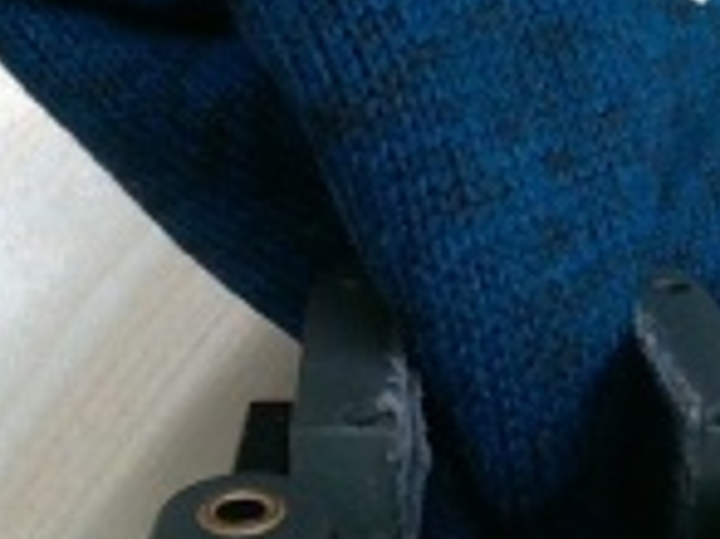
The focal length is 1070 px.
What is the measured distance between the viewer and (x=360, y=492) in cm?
7.7

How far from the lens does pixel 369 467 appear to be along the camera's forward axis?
3.03 inches

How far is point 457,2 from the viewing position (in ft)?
0.288

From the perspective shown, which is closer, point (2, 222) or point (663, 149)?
point (663, 149)

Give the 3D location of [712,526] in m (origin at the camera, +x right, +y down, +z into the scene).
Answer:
(0.026, 0.019, 0.076)

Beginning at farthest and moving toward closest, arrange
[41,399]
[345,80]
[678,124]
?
[41,399], [678,124], [345,80]

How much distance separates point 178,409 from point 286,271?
8.0 cm

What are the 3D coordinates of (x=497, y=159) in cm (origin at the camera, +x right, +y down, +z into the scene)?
(1.1, -0.9, 8.8)

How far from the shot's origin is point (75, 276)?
18.7cm

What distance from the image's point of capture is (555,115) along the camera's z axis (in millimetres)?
91

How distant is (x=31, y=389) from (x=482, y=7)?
119mm

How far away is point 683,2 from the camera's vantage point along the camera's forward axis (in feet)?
0.350

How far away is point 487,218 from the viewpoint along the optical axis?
0.087m

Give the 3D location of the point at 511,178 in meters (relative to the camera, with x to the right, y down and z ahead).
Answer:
(0.013, -0.008, 0.088)

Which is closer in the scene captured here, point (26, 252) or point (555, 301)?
point (555, 301)

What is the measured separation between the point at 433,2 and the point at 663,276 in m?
0.034

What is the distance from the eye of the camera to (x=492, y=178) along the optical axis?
0.087m

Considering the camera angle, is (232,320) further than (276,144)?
Yes

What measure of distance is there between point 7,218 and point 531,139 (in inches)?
4.88

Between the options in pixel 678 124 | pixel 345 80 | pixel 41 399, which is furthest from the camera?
pixel 41 399

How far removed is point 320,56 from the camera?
0.278 feet

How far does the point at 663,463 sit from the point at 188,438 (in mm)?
115
